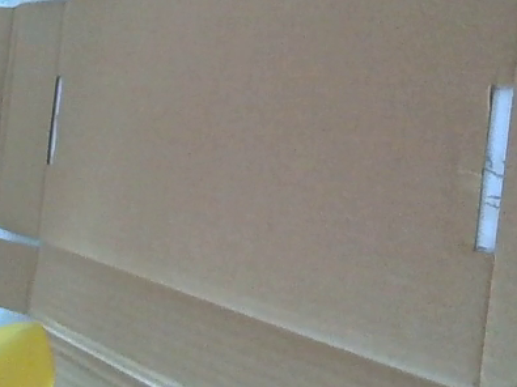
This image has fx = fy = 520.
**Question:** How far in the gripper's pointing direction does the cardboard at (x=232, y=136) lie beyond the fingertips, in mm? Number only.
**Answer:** 158

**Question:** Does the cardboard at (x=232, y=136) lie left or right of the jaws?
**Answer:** left

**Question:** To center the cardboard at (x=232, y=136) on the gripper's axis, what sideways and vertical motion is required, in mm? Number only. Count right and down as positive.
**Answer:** -33, 24

